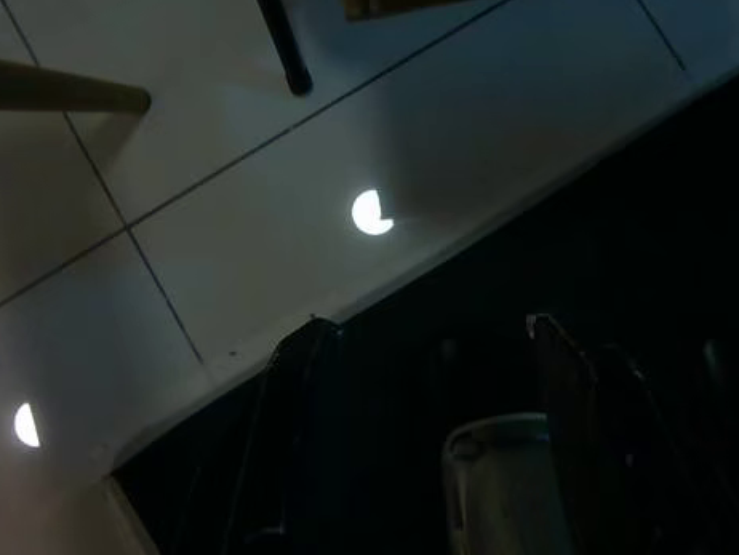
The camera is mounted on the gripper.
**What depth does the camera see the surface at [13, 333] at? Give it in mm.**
746 mm

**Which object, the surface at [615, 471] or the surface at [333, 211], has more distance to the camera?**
The surface at [333, 211]

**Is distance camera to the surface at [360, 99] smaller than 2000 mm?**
Yes

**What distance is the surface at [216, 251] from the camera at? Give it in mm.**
722 mm

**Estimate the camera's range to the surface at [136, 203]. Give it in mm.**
725 mm

